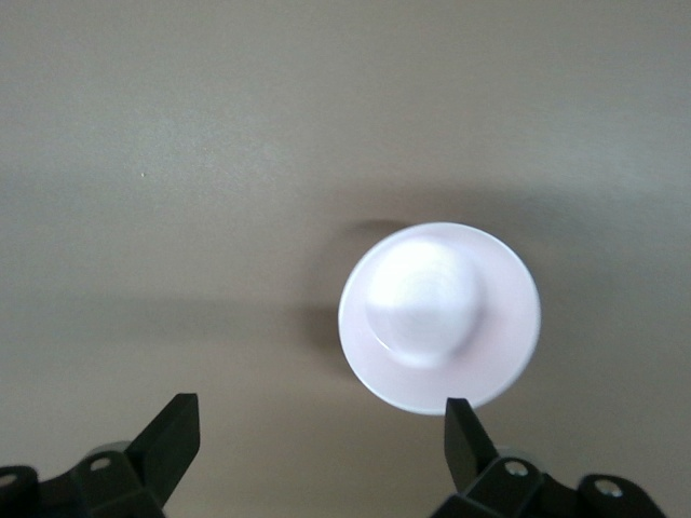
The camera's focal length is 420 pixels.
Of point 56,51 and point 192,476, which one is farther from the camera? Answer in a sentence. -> Point 192,476, it's more distant.
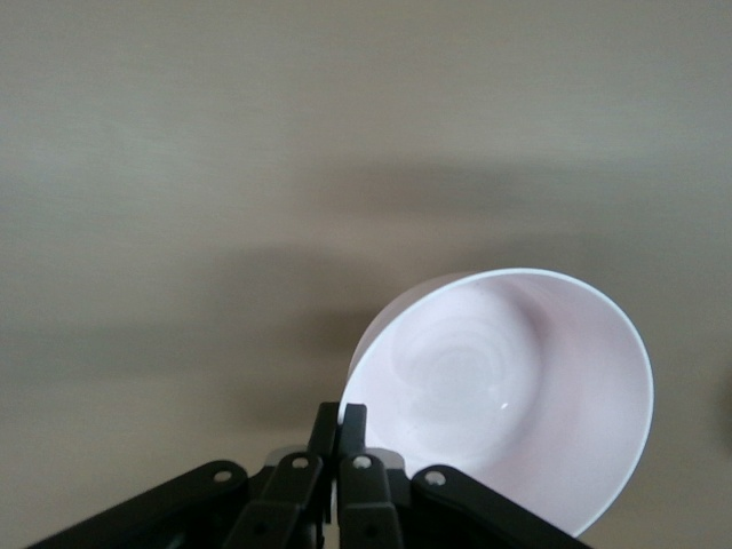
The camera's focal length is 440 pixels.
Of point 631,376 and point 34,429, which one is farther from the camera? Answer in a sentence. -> Point 34,429, it's more distant.
